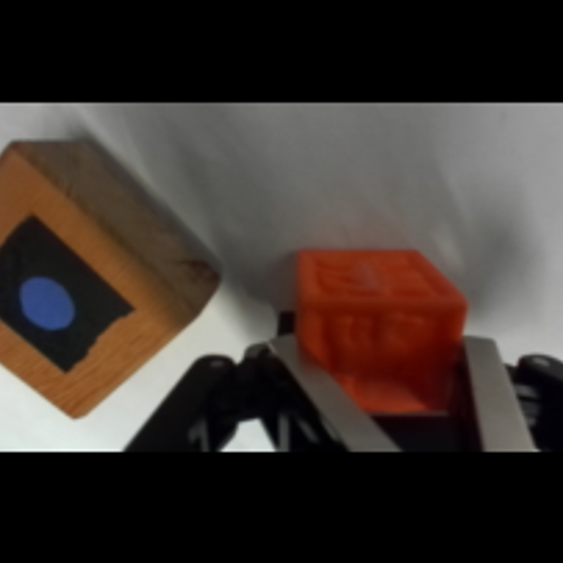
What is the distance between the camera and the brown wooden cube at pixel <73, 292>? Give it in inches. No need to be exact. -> It's 5 inches away.
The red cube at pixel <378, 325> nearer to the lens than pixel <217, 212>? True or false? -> true
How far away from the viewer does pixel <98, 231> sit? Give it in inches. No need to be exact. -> Approximately 5 inches.
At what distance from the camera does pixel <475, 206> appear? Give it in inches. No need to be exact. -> Approximately 5 inches.
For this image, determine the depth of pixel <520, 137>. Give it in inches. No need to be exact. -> It's 5 inches away.
